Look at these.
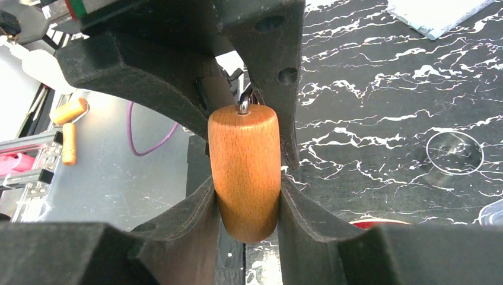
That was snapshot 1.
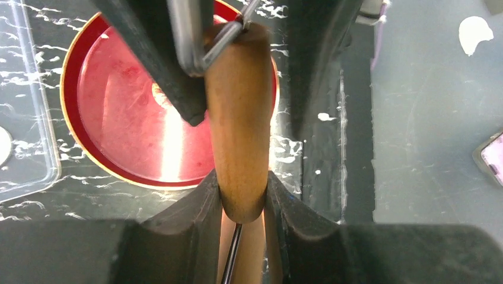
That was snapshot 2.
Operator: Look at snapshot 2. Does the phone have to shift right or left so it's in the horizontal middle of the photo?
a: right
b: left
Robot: b
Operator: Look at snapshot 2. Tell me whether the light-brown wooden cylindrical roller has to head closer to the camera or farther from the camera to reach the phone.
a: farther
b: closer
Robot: a
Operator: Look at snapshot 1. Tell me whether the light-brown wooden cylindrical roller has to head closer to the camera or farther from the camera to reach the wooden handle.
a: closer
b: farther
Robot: b
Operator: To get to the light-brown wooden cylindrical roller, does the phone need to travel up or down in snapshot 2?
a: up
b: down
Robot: a
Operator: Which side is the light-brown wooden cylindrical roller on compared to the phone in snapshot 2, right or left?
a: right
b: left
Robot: b
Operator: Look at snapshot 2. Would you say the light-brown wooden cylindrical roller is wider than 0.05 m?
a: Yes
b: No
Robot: b
